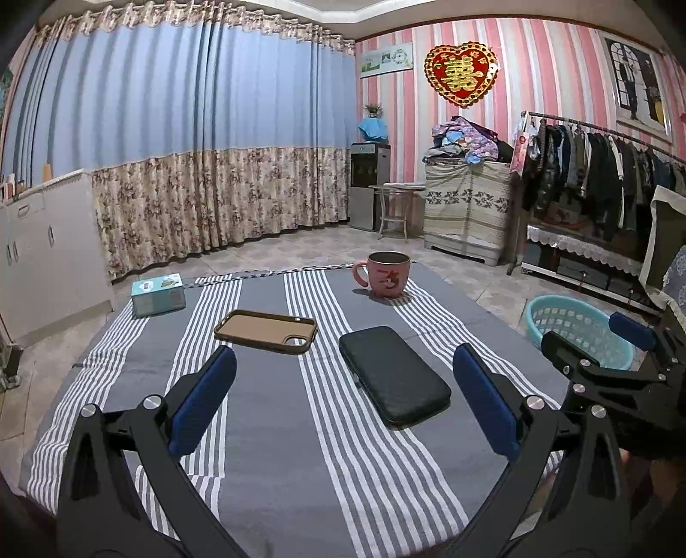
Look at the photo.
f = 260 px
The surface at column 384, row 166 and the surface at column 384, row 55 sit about 5.0 ft from each other.
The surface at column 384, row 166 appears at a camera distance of 9.4 ft.
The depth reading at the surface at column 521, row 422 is 0.2 ft.
